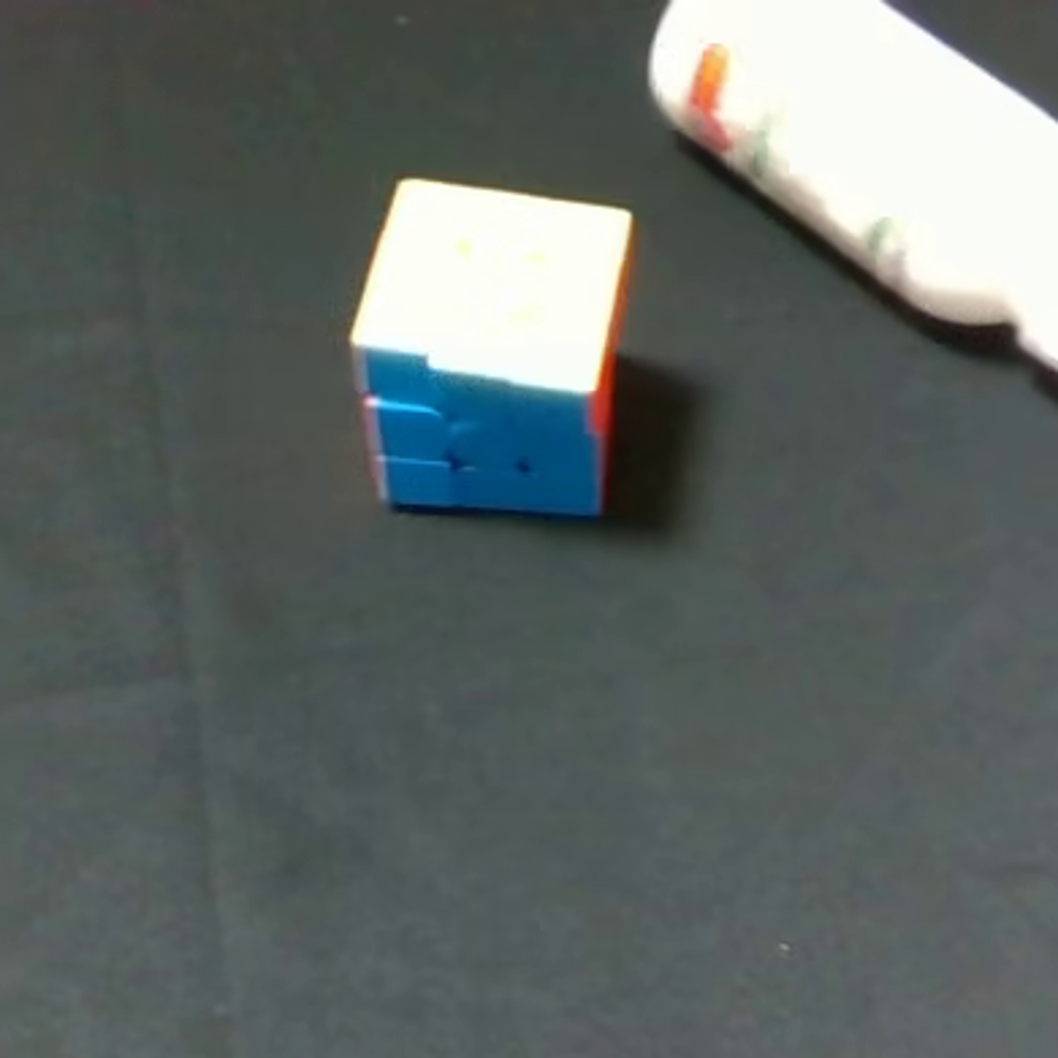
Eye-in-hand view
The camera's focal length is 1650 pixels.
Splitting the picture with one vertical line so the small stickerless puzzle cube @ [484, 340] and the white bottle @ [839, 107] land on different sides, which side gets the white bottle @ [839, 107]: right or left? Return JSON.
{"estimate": "right"}
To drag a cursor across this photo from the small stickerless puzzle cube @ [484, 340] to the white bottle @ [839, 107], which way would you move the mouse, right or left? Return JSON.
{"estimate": "right"}
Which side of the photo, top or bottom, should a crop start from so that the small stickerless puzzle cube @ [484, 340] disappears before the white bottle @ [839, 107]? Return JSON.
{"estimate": "bottom"}
